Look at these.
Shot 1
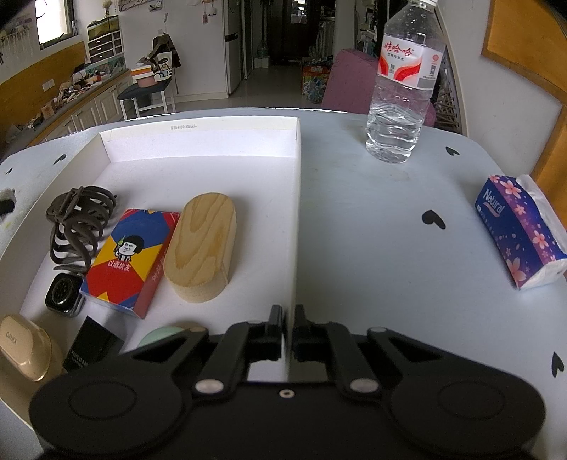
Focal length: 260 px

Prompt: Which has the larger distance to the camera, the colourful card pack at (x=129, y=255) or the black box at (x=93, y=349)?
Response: colourful card pack

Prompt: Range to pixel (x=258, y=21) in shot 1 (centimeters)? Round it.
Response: 275

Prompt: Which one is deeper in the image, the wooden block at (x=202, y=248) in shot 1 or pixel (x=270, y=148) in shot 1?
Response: pixel (x=270, y=148) in shot 1

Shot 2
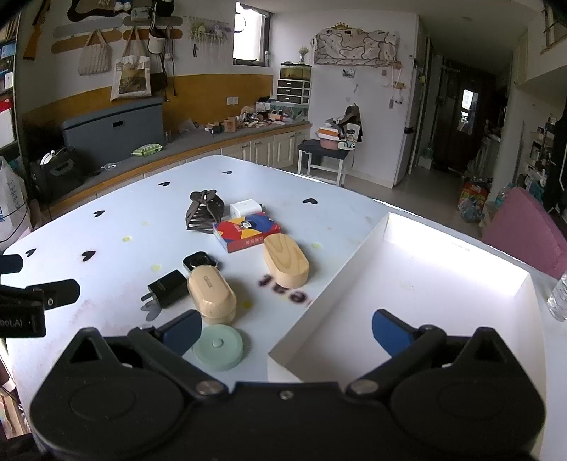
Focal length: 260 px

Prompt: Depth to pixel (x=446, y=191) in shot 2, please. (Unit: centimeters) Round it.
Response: 284

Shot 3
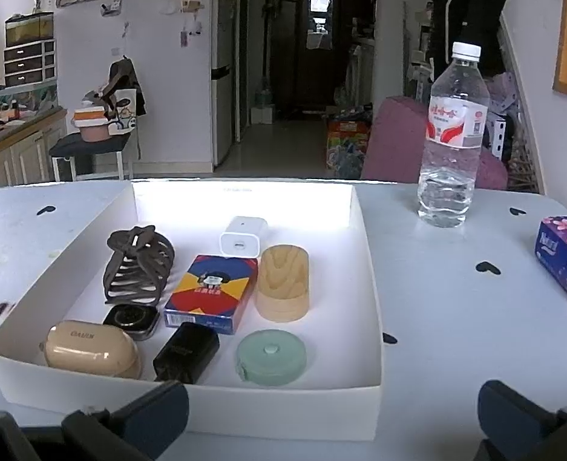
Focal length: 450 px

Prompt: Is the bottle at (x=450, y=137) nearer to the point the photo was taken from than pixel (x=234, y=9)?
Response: yes

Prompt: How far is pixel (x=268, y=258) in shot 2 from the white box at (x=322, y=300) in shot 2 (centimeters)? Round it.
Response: 11

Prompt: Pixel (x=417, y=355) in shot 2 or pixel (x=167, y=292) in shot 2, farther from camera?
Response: pixel (x=167, y=292) in shot 2

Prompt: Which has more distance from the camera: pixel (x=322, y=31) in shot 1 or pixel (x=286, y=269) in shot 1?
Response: pixel (x=322, y=31) in shot 1

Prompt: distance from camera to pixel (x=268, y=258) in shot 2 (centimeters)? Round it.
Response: 35

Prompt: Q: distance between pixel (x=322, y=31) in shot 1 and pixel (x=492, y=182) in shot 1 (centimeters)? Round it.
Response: 372

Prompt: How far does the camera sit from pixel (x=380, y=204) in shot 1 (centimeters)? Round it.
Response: 25

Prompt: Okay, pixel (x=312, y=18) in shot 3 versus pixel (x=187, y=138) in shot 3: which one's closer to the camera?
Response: pixel (x=187, y=138) in shot 3

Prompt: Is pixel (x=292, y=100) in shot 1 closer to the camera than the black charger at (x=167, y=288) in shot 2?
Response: no

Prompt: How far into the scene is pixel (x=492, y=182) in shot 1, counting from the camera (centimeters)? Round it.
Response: 21

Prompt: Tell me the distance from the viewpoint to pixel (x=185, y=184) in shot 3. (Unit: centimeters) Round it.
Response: 53

